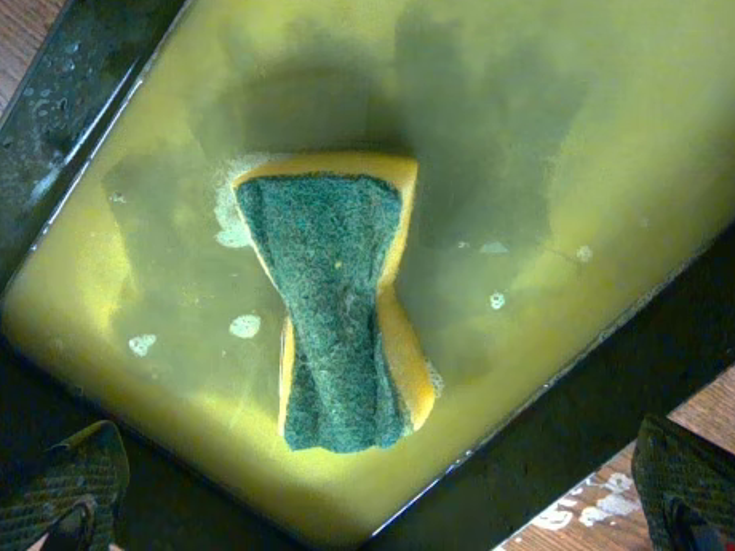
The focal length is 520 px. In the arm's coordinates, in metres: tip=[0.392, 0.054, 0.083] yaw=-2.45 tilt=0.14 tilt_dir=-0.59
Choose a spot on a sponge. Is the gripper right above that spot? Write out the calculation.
Sponge: at (326, 202)
Going straight down, the gripper lands at: (387, 319)
Offset right in the image: about -0.017 m
Offset up in the image: about 0.035 m
Image right, in the arm's axes = (cos(yaw), sin(yaw)) = (cos(-2.45), sin(-2.45)) = (-0.770, -0.638)
Image up, in the arm's axes = (-sin(yaw), cos(yaw)) = (0.638, -0.770)
Move = offset right * image right + offset up * image up = -0.017 * (-0.770, -0.638) + 0.035 * (0.638, -0.770) = (0.035, -0.016) m
Target = tip + move = (0.392, 0.054) + (0.035, -0.016) = (0.427, 0.038) m
Distance to move = sqrt(0.035^2 + (-0.016)^2) = 0.038 m
Lined up (within 0.02 m)? 0.038 >= 0.02, so no
